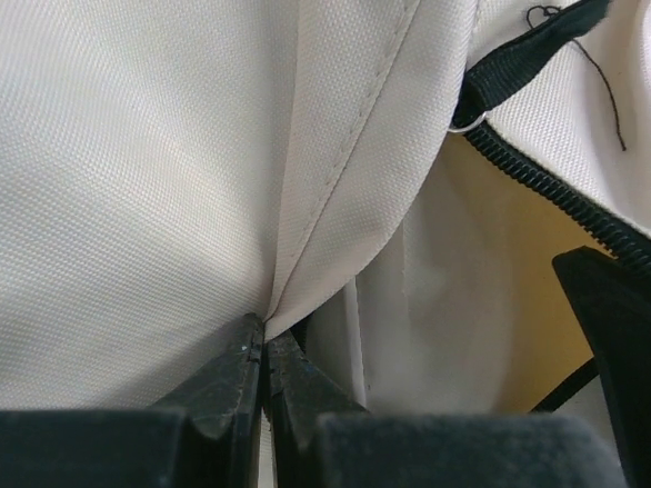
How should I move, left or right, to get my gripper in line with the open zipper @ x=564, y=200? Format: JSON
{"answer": "right"}
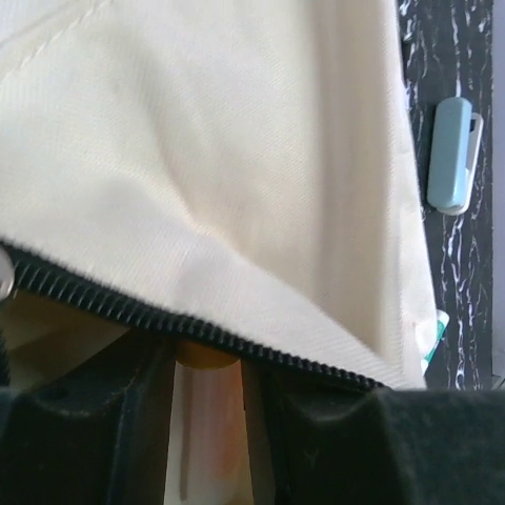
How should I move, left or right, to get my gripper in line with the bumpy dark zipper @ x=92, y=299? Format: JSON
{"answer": "left"}
